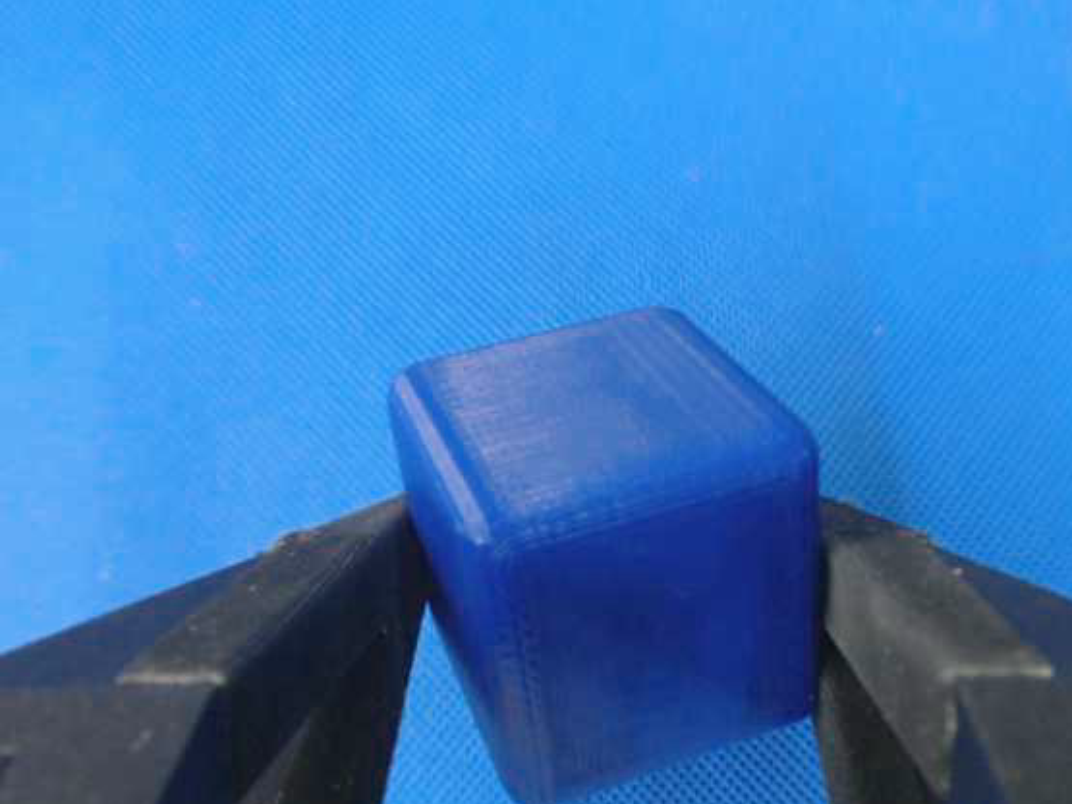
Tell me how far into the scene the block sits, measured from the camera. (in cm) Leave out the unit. 11.7
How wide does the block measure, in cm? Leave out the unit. 3.9
